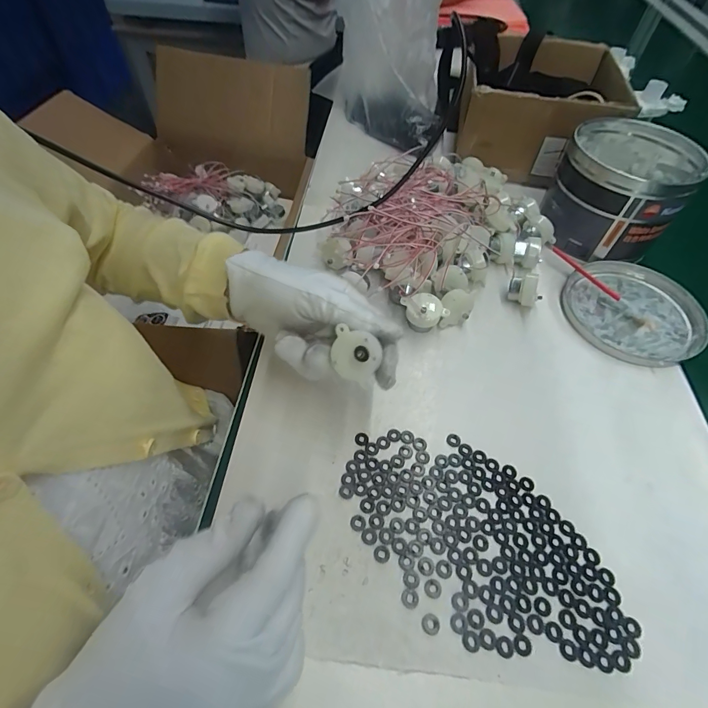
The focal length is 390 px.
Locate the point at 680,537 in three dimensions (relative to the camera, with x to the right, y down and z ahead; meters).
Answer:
(0.224, 0.126, 0.271)

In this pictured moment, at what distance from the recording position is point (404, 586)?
0.25 meters

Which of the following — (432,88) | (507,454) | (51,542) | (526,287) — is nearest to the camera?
(51,542)

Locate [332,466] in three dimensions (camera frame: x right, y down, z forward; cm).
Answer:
(-1.6, 8.4, 29.3)

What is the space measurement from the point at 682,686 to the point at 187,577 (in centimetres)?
28.3

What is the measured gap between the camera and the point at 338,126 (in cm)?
61.6

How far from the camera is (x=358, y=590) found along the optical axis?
248 millimetres

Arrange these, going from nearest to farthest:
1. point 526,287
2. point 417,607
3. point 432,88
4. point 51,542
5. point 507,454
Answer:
point 51,542 < point 417,607 < point 507,454 < point 526,287 < point 432,88

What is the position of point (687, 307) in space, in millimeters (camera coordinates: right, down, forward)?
(335, -47, 395)

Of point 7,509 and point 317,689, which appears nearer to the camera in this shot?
point 7,509

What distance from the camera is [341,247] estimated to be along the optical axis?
1.281ft

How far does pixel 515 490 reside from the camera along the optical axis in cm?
28.9

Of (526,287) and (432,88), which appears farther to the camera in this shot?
(432,88)

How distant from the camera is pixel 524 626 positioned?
240 millimetres

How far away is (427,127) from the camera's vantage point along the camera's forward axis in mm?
543

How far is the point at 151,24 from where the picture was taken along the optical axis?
50.24 inches

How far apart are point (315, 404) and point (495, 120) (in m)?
0.42

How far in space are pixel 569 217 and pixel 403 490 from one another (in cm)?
33.8

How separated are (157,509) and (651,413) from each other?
15.26 inches

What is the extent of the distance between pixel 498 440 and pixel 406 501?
90 mm

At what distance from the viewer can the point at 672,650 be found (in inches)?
9.25

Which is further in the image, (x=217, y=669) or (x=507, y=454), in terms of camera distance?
(x=507, y=454)

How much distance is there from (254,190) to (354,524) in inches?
23.89
